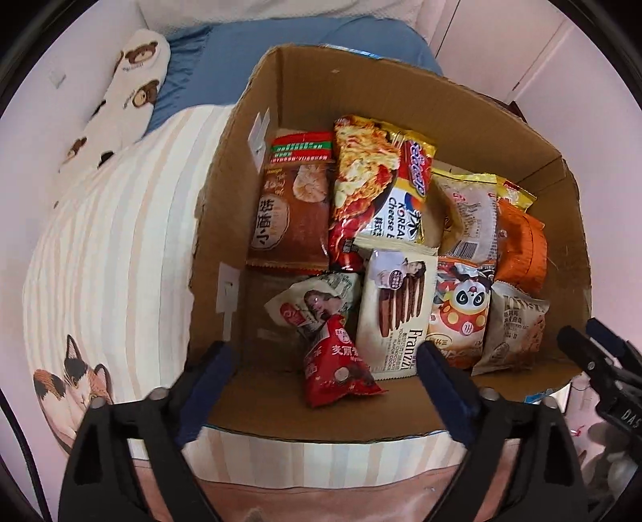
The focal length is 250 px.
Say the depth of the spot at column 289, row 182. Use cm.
18.6 cm.
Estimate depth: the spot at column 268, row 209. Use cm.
18.6 cm.
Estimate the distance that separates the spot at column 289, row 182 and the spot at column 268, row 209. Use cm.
2.7 cm.
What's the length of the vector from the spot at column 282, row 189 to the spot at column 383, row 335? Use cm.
13.7 cm.
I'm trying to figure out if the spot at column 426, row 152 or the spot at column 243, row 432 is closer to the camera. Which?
The spot at column 243, row 432.
